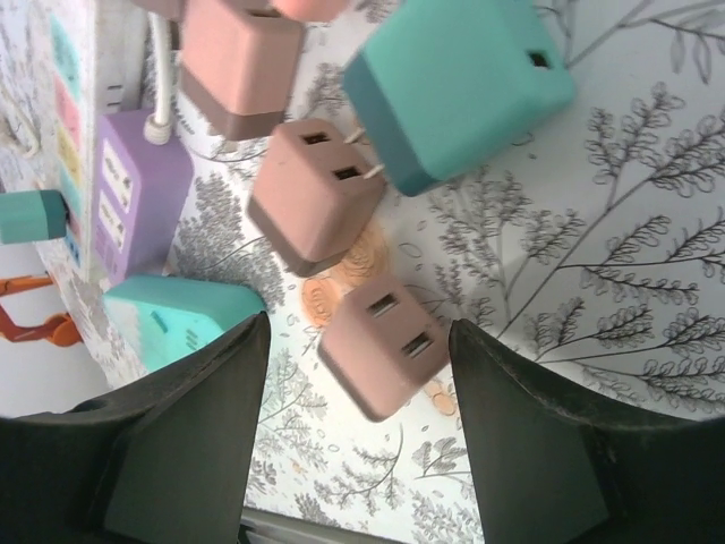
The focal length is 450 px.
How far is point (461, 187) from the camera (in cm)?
13.9
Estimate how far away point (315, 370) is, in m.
0.241
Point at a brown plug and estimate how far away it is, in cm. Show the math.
Position in the image: (384, 360)
Edges: (339, 302), (420, 388)
Size in the image = sqrt((420 - 339)^2 + (388 - 302)^2) = 118 px
Actual size ≈ 4.0 cm
Distance from the camera = focal length * actual size / size in the image = 450 * 4.0 / 118 = 15.3 cm
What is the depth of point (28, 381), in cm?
73.4
